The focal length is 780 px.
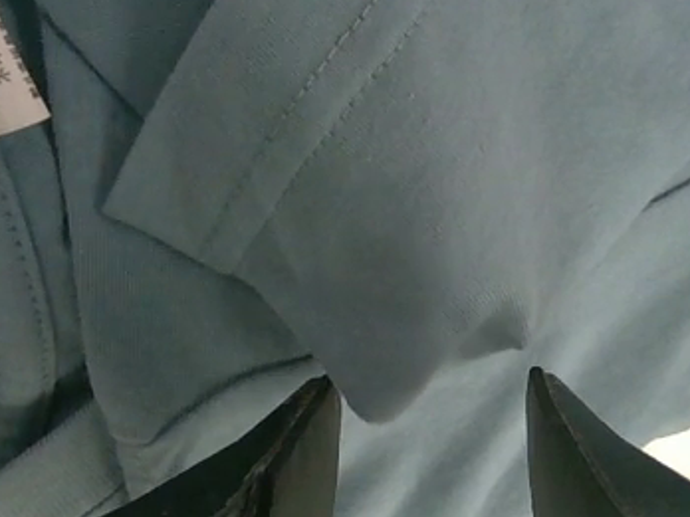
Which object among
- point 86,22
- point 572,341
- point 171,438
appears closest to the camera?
point 86,22

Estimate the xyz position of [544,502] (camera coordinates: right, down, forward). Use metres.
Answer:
(0.032, 0.039, 0.120)

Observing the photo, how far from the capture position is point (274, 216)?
0.420 ft

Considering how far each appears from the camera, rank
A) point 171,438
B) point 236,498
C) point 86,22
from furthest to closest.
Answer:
point 171,438 > point 86,22 > point 236,498

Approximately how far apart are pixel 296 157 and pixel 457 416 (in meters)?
0.082

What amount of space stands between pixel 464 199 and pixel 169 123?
1.86 inches

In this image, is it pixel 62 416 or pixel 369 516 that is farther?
pixel 369 516

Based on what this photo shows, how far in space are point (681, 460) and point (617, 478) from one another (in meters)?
0.152

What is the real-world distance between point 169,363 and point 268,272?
0.026 m

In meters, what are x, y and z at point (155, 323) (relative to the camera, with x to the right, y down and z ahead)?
(-0.032, 0.011, 0.138)

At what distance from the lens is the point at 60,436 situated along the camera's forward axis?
0.145 meters

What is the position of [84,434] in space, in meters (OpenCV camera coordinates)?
(-0.047, 0.032, 0.147)

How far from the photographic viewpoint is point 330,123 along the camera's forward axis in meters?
0.120

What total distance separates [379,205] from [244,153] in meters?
0.022

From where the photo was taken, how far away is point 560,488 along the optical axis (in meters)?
0.104

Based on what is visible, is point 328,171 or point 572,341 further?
point 572,341

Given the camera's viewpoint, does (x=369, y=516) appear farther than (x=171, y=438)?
Yes

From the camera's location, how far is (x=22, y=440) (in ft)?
0.494

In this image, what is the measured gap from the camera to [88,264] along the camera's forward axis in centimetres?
13.0

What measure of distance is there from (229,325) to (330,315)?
2.3cm

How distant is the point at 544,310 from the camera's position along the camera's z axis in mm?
146

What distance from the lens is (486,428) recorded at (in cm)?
18.0

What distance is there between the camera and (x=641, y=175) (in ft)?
0.462
